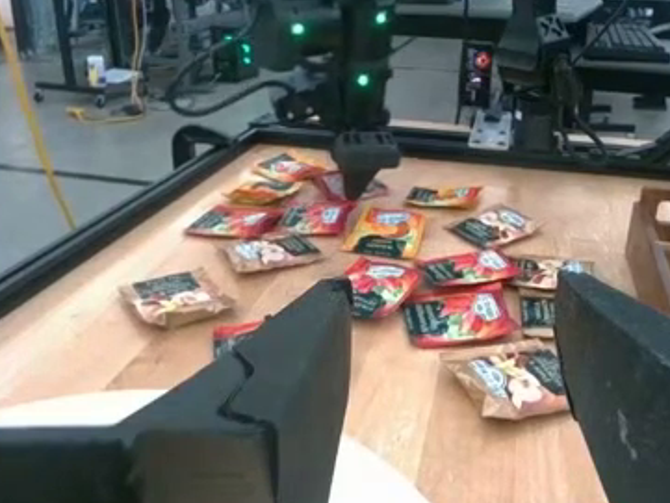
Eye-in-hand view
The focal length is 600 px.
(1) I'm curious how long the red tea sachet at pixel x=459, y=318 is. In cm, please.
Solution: about 7.2 cm
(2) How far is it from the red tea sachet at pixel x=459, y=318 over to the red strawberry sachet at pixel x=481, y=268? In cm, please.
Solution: about 6.9 cm
